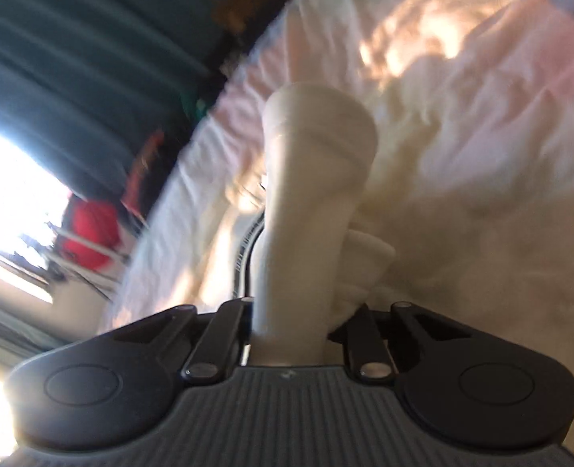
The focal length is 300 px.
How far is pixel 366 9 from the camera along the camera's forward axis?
320 millimetres

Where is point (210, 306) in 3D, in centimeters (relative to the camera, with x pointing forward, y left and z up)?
(31.4, 8.4, -8.0)

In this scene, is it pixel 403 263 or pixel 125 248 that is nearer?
pixel 403 263

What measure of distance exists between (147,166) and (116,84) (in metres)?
0.618

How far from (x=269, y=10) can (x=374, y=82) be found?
0.859 metres

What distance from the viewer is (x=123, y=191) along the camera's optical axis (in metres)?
1.351

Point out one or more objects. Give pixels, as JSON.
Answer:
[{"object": "ribbed cuff", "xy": [323, 112]}]

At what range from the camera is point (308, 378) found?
5.6 cm

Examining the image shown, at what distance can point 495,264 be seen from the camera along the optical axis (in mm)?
130

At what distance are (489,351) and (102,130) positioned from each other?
1.617 m

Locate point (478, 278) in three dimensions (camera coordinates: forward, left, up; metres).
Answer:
(0.137, -0.103, -0.026)

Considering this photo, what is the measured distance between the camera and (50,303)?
1.423 m

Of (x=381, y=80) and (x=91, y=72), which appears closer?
(x=381, y=80)

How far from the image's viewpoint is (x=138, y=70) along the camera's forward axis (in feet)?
3.996

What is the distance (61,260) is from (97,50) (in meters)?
1.039

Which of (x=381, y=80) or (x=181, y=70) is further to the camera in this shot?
(x=181, y=70)

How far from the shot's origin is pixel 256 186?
33.8 centimetres

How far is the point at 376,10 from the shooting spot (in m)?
0.303
